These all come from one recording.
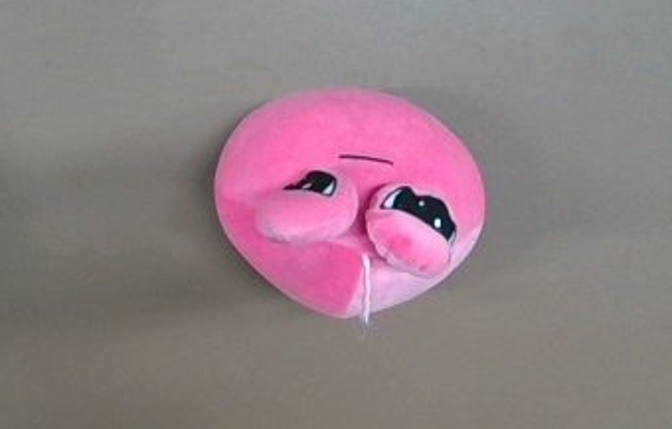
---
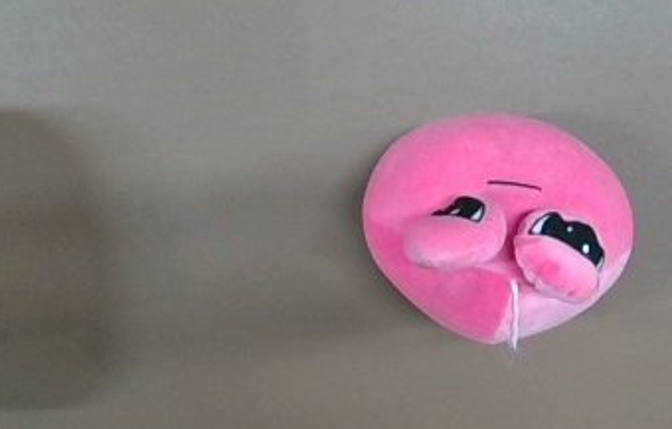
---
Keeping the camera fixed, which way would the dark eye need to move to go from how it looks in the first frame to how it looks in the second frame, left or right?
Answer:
right
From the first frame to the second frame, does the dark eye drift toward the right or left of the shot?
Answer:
right
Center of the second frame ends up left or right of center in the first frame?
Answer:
left
